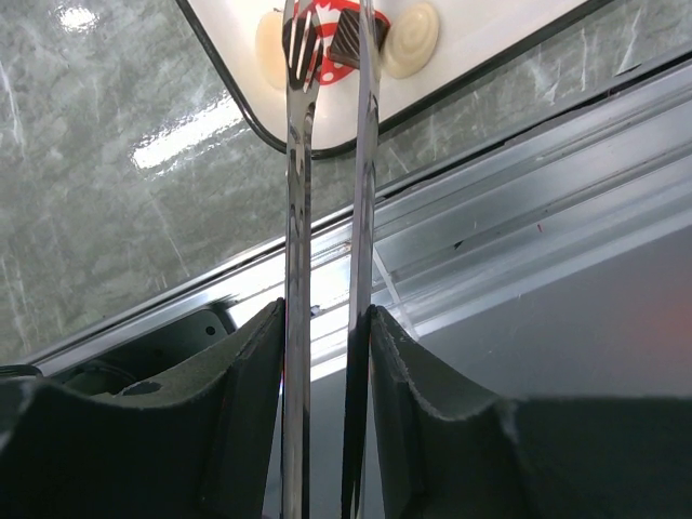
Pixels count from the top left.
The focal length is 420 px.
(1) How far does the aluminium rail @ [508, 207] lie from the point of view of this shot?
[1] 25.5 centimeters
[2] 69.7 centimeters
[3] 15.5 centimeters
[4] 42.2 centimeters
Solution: [1] 25.5 centimeters
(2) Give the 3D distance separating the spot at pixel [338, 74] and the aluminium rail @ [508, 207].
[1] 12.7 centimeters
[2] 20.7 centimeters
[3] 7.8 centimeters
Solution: [1] 12.7 centimeters
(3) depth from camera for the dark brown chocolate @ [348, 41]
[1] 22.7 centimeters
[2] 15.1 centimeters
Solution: [1] 22.7 centimeters
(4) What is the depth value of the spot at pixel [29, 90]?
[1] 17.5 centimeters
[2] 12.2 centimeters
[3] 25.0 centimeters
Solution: [3] 25.0 centimeters
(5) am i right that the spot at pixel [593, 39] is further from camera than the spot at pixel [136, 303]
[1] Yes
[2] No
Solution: [2] No
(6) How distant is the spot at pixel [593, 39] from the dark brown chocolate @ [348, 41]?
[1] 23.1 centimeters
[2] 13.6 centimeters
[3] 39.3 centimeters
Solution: [2] 13.6 centimeters
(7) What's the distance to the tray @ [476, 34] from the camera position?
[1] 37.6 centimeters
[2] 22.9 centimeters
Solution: [2] 22.9 centimeters
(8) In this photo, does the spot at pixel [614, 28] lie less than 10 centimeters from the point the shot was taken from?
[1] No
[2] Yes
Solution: [1] No
